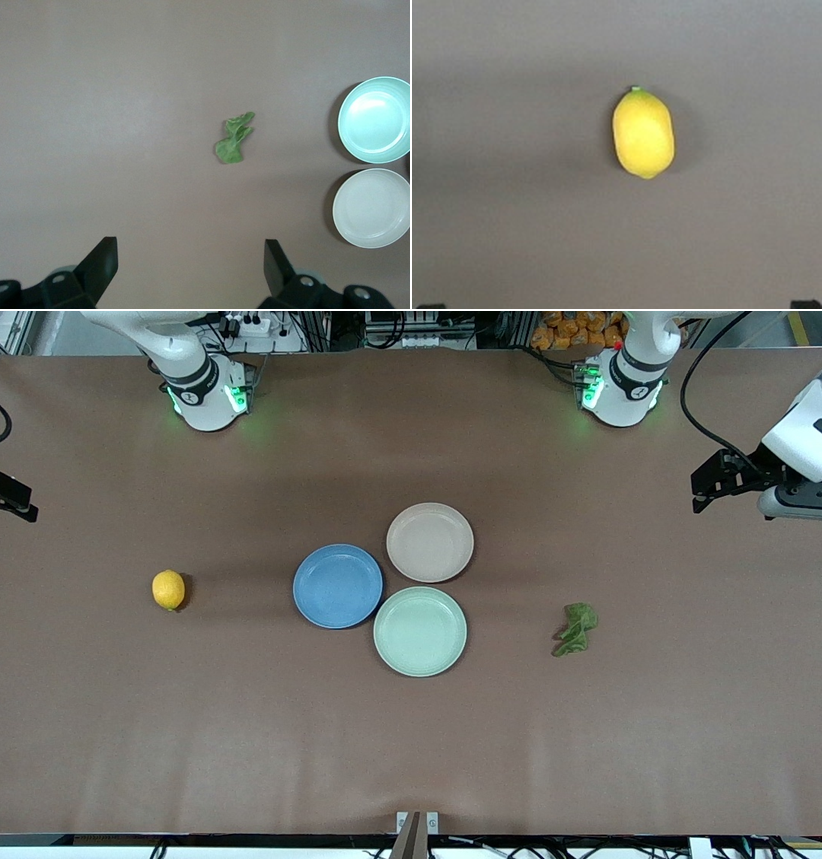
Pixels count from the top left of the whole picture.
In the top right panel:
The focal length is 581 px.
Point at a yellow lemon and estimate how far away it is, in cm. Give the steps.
Location: (644, 135)
Edge pixels: (637, 86), (650, 179)
Span in pixels = √((650 − 637)² + (179 − 86)²) = 94 px
Physical span ≈ 9.2 cm
Distance from the camera = focal length × physical span / span in pixels = 581 × 9.2 / 94 = 56.9 cm
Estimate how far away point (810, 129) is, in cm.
61.4
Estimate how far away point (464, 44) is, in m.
0.595
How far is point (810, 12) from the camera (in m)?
0.594
